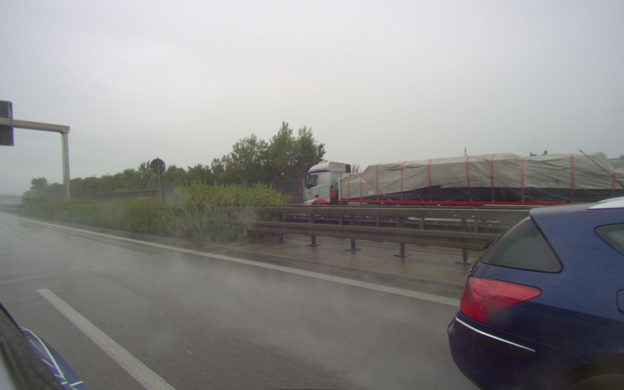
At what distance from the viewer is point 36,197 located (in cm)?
3494

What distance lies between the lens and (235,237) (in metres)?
12.2

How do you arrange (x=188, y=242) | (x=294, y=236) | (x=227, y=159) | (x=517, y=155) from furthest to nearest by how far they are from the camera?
(x=227, y=159) > (x=517, y=155) > (x=188, y=242) > (x=294, y=236)

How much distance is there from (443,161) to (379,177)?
3.30 meters

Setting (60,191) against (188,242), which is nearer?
(188,242)

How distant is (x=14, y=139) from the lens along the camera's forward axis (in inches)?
1115

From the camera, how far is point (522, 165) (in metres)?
12.7

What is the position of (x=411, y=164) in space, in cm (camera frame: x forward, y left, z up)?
(1616, -518, 143)

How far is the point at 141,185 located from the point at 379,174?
74612 mm

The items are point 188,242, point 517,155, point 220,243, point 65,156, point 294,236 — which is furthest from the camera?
point 65,156

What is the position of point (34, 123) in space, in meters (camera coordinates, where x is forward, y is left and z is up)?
(28.40, 23.85, 5.94)

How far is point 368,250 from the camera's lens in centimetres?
868

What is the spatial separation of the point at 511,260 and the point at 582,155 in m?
12.6

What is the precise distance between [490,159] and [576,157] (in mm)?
2776

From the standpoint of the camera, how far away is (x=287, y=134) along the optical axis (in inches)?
1854

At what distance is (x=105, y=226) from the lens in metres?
17.4

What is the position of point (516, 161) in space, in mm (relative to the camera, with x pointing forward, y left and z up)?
(12875, -8328, 1254)

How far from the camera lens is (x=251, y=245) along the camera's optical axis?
10166 mm

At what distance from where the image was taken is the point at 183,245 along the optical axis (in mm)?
11689

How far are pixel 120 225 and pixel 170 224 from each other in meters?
5.10

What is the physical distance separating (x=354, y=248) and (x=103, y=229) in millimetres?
15460

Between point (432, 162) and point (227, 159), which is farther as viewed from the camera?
point (227, 159)

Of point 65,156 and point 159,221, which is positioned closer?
point 159,221
